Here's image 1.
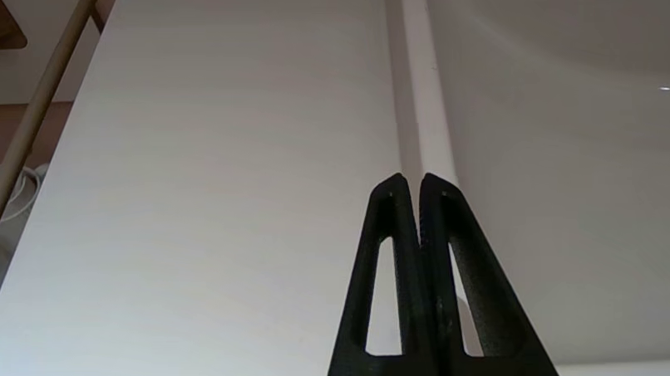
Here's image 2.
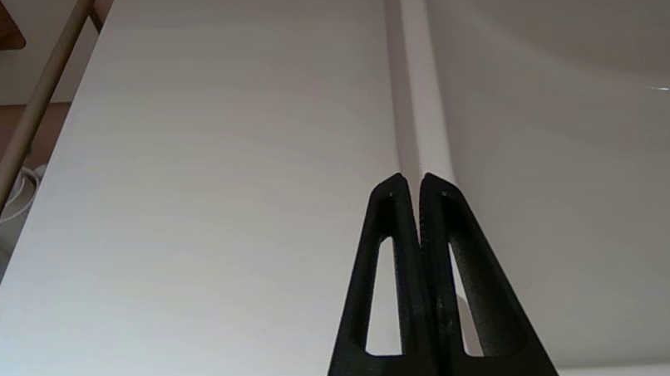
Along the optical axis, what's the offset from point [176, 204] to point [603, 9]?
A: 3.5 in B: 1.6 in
A
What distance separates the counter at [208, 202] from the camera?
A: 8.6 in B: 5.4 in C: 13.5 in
C
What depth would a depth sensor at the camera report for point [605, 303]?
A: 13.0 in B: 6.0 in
A
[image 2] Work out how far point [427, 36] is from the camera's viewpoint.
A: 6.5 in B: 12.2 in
B
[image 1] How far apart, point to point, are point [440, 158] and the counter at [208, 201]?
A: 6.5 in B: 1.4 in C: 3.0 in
A
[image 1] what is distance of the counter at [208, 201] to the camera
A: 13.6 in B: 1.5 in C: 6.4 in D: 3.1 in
A
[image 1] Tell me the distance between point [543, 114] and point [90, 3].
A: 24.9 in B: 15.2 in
B
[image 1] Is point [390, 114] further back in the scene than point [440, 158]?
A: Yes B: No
A
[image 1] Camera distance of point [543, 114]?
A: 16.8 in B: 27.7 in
A
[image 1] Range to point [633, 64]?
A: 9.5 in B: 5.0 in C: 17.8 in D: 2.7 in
C
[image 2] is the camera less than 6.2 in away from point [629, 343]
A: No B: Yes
A
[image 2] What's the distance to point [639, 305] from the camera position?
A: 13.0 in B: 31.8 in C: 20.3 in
A
